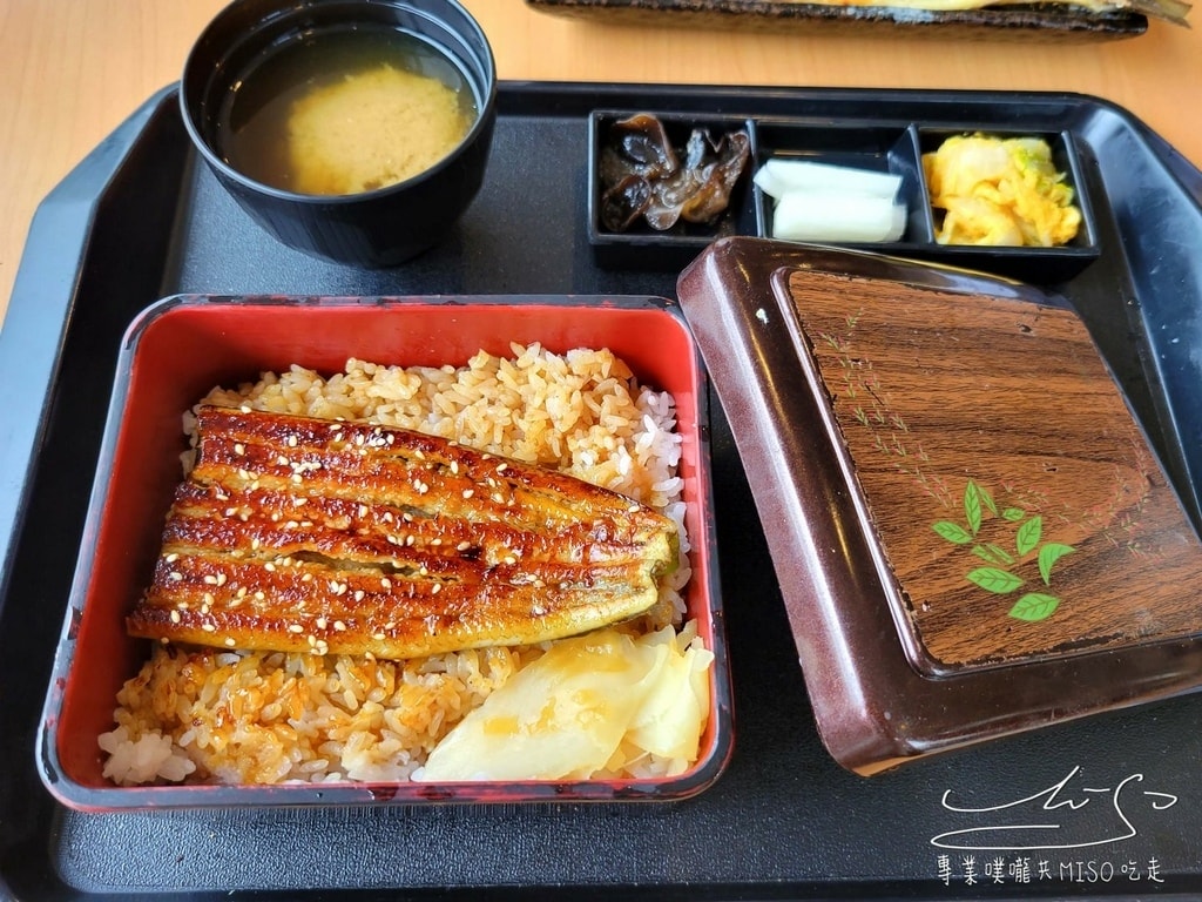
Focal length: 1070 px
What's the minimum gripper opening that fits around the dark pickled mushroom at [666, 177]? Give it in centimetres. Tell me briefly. About 4.2 centimeters, judging by the image.
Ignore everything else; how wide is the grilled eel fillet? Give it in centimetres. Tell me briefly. Around 5.4 centimeters, I'd say.
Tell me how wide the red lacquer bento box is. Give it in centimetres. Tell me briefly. Somewhere near 16.1 centimeters.
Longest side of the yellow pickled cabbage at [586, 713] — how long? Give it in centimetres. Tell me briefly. around 6.9 centimeters
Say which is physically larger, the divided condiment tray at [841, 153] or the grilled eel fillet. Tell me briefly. The divided condiment tray.
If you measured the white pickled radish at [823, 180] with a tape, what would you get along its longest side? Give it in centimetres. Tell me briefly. Approximately 4.3 centimeters.
